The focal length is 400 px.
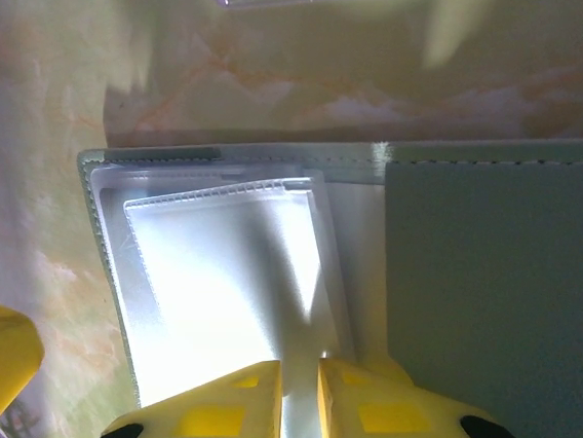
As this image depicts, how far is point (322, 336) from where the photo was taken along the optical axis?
8.7cm

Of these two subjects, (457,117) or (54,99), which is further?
(54,99)

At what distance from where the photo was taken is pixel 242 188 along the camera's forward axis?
0.279 feet

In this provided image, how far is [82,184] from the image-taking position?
0.463 feet

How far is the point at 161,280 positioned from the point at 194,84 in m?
0.051

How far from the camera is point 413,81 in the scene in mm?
69

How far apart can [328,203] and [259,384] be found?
1.50 inches

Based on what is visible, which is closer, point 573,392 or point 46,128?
point 573,392

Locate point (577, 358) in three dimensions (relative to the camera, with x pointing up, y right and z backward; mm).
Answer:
(-22, 46, -63)

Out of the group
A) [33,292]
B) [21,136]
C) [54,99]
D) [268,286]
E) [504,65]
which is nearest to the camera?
[504,65]

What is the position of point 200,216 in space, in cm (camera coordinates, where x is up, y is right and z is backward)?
(0.1, -2.1, -9.3)

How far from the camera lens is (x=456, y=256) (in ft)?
0.230

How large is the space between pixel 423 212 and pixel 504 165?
0.050 ft

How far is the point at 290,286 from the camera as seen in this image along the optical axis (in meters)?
0.086

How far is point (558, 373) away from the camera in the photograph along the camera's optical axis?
2.57 inches

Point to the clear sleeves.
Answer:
(224, 283)

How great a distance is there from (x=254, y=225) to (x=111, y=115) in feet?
0.221

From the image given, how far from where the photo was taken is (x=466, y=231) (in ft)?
0.222
